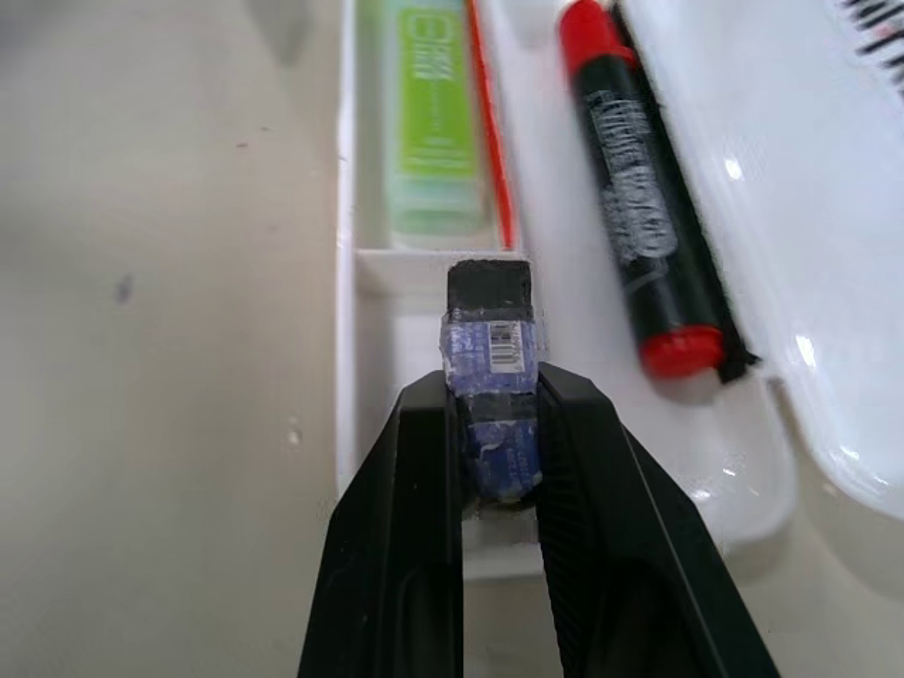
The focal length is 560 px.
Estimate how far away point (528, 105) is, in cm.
16.9
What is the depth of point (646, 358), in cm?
12.4
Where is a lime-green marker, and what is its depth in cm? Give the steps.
Pixel: (434, 163)
Edges: (385, 123), (475, 121)
Span in pixels = √((475 − 385)² + (123 − 121)²) = 90 px
Real span ≈ 2.3 cm
Distance from the camera = focal length × real span / span in pixels = 560 × 2.3 / 90 = 14.3 cm
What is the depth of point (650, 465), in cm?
6.9
